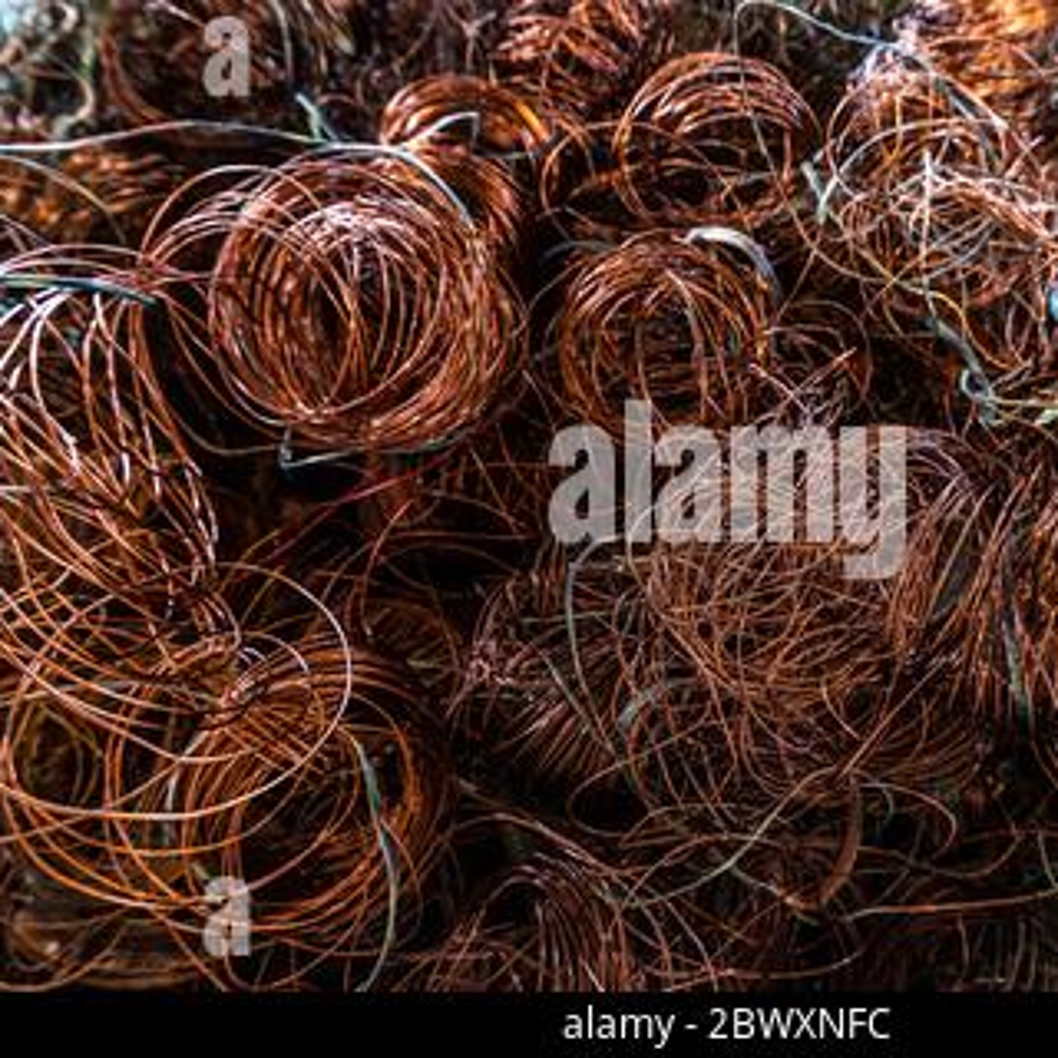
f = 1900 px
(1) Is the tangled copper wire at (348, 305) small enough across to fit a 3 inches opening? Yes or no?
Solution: No
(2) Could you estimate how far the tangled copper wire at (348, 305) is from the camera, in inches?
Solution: 39.4
